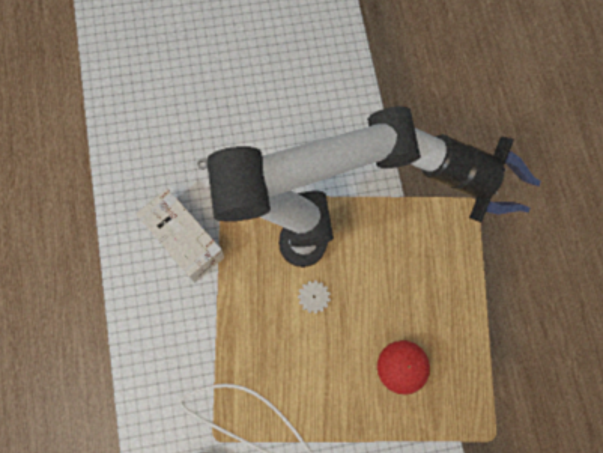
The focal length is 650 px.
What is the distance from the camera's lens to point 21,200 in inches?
67.32

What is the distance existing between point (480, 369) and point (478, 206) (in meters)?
0.268

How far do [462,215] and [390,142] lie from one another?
1.069ft

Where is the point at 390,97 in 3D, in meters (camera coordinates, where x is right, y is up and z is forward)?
(0.253, 0.369, 1.828)

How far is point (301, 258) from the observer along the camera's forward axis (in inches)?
39.53

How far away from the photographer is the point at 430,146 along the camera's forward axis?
0.835m

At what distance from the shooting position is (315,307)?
3.323 ft

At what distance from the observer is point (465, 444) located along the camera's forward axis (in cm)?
163.0

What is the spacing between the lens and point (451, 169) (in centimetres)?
84.8

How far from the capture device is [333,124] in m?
1.094

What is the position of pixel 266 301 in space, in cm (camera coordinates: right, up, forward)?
(-5.4, -11.7, 102.2)

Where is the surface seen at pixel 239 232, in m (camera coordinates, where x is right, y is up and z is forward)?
(-0.099, -0.009, 1.044)

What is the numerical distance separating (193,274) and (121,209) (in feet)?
0.598

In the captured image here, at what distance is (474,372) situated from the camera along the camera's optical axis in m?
1.013

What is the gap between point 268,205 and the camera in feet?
2.152
